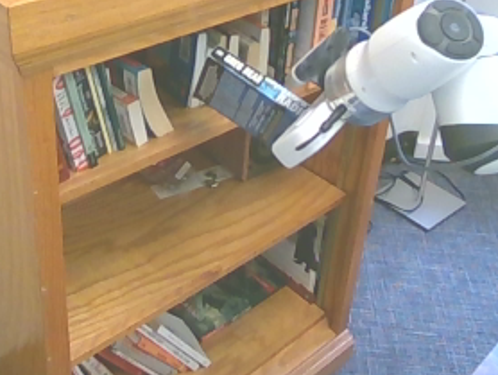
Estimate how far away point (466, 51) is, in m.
0.695
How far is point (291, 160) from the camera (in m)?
0.846
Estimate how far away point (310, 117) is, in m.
0.821
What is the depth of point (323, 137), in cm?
81.5
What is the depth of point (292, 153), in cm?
83.7
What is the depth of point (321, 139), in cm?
81.4
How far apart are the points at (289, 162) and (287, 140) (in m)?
0.032
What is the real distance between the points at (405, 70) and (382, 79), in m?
0.033
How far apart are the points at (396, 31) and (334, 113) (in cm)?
13.2
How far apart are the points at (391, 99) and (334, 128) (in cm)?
8.1
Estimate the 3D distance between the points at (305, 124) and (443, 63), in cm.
17.6
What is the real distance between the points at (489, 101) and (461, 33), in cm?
8.3
